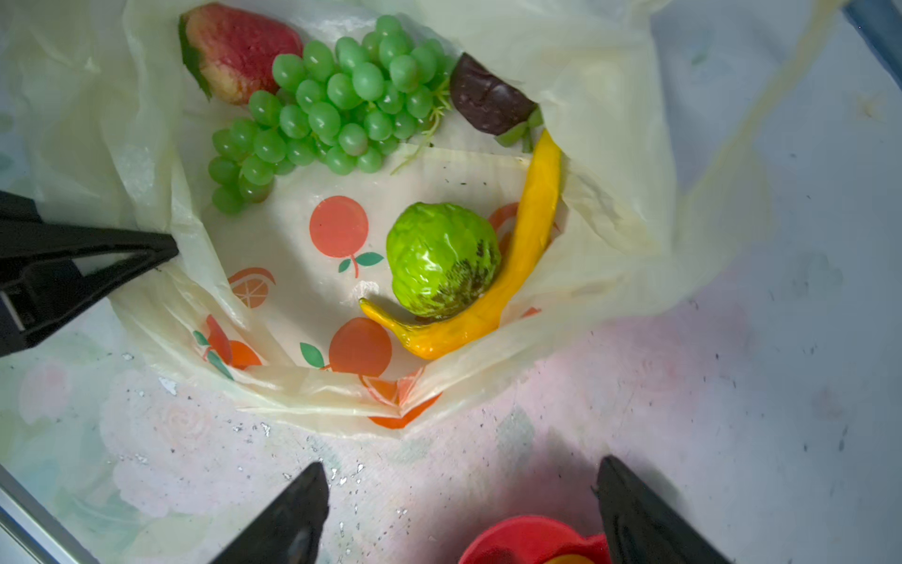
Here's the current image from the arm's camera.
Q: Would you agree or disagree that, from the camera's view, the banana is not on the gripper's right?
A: disagree
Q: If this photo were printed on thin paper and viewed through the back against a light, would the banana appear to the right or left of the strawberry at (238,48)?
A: left
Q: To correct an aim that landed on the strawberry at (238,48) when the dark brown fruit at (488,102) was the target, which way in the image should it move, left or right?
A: right
